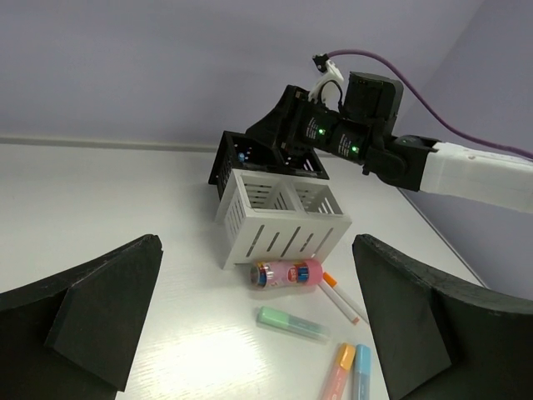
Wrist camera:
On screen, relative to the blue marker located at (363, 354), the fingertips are higher.
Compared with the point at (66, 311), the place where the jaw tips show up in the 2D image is higher.
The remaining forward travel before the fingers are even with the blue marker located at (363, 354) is 5.2 cm.
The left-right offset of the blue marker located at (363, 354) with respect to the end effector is 15.1 cm to the right.
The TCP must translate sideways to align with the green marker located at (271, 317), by 0.9 cm to the right.
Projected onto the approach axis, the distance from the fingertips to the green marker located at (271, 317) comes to 9.4 cm.
